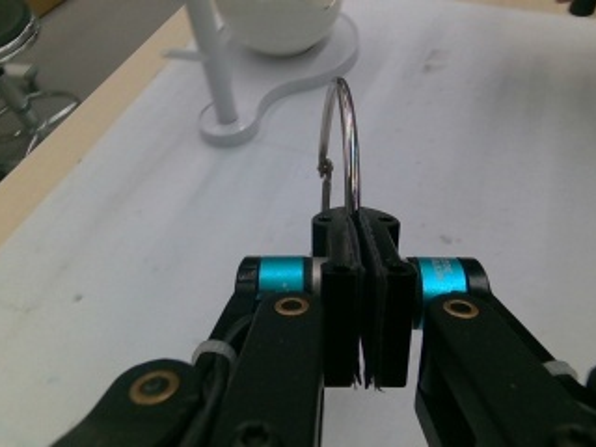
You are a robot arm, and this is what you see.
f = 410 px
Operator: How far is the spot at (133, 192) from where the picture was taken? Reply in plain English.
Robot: About 36.4 cm from the camera.
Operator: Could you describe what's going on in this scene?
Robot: A black robotic gripper with bright blue cylindrical parts is reaching over a table with a white covering. Its jaws are closed on a shiny metal ring, and ahead of it is a pale stand with an upright post beside a rounded white object. Part of a stool is visible on the floor in the upper left.
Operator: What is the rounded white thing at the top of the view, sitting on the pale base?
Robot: It looks like a white bowl or cup.
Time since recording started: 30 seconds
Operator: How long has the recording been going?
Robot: 30 seconds
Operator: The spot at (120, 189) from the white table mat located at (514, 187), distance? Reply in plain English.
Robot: About 34.7 cm apart.
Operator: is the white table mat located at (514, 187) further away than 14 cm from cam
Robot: Yep
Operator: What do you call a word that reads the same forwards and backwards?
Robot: A palindrome
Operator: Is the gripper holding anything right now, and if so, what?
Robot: Yes, it is holding a shiny metal ring between its jaws.
